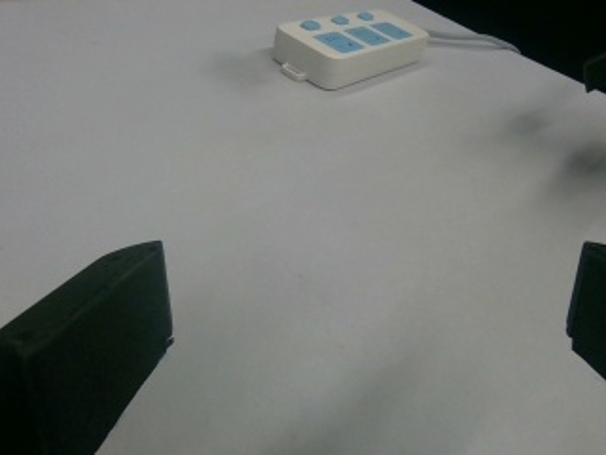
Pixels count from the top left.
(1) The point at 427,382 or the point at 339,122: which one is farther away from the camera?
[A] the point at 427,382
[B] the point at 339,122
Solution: [B] the point at 339,122
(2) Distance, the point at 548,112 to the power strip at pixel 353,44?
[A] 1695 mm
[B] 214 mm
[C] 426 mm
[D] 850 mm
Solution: [B] 214 mm
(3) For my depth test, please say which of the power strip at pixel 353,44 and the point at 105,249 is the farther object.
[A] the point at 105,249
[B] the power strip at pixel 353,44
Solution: [B] the power strip at pixel 353,44
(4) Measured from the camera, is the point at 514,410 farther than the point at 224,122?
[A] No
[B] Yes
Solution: [A] No
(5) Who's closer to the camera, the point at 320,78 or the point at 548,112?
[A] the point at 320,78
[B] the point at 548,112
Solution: [A] the point at 320,78
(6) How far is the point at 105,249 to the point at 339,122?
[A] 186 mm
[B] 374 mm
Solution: [A] 186 mm
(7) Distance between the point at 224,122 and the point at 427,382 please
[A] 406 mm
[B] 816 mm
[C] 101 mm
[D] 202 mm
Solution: [D] 202 mm
